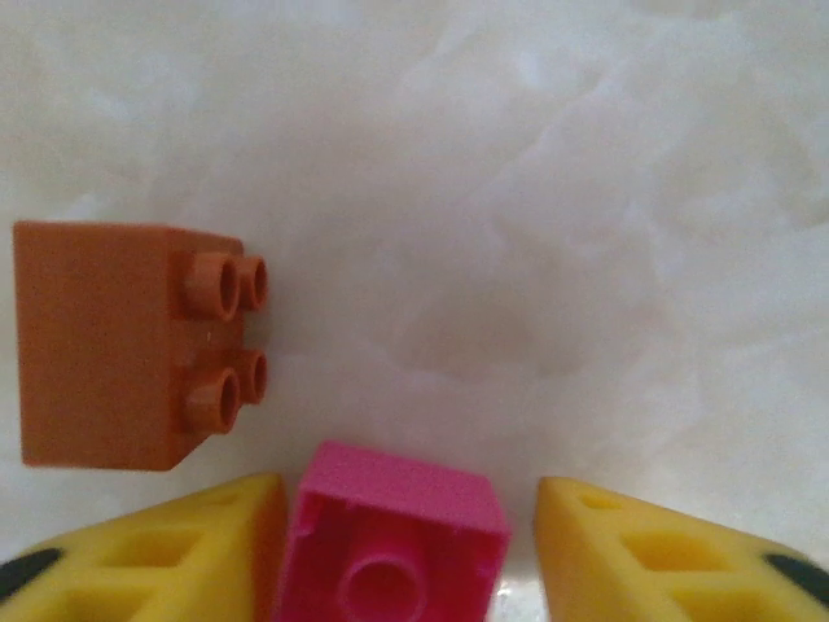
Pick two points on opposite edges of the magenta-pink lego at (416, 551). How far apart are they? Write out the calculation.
Real span ≈ 3.1 cm
Opposite edges: (290, 529), (500, 567)
Span in the image = √((500 − 290)² + (567 − 529)²) = 213 px
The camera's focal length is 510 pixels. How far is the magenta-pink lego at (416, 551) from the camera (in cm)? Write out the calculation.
Depth = focal length × real span ÷ span in the image = 510 × 3.1 ÷ 213 = 7.4 cm
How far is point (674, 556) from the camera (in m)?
0.07
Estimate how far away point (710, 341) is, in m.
0.10
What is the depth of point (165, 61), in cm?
9.1
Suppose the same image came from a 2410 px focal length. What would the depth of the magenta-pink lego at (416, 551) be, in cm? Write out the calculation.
Depth = focal length × real span ÷ span in the image = 2410 × 3.1 ÷ 213 = 35.1 cm
